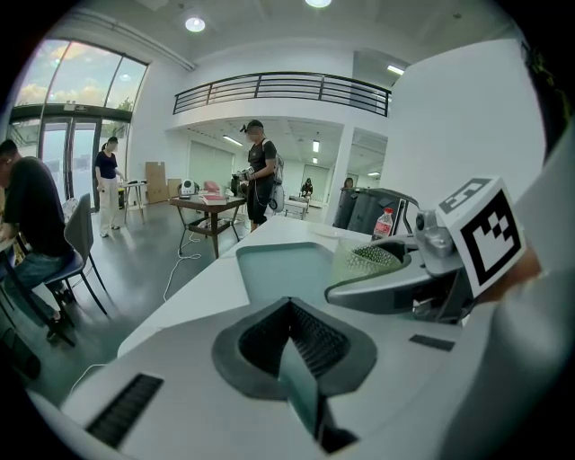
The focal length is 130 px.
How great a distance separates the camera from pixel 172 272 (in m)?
1.068

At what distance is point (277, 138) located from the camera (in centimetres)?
394.1

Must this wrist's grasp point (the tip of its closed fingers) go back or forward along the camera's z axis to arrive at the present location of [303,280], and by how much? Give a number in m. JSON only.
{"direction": "forward", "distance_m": 0.144}

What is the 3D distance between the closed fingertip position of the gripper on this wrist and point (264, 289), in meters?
0.123

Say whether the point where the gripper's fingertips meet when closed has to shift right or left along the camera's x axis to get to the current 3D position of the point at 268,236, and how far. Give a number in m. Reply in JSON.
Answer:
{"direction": "left", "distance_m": 0.073}

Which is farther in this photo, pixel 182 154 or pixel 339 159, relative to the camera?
pixel 182 154

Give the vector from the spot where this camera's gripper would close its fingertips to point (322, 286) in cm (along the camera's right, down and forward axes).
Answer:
(5.6, 5.1, 13.6)

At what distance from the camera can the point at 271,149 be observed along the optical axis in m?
1.314

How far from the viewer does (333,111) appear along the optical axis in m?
2.156

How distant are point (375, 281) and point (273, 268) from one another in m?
0.211

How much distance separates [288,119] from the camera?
8.164 ft

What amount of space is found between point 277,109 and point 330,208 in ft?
8.093

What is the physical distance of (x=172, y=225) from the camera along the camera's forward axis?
209.4 cm

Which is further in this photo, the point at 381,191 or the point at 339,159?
the point at 339,159

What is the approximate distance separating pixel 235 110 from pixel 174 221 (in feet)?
9.329

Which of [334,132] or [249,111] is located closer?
[249,111]

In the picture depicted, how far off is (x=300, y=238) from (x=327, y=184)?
4919 mm

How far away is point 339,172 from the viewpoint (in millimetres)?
2541

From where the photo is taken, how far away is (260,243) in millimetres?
373

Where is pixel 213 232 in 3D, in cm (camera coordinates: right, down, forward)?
(-72.6, 0.5, 121.5)

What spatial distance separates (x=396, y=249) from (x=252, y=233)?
1.250ft

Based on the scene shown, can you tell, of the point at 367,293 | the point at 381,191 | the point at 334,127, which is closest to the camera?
the point at 367,293

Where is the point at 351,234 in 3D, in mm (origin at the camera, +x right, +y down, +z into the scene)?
(286, 14, 581)

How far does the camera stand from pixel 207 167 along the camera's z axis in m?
5.167

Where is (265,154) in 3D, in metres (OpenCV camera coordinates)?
(-0.245, -0.819, 1.321)

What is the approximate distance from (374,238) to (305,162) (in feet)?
16.473

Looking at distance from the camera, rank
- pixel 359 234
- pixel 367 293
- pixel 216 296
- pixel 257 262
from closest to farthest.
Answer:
pixel 367 293
pixel 216 296
pixel 257 262
pixel 359 234
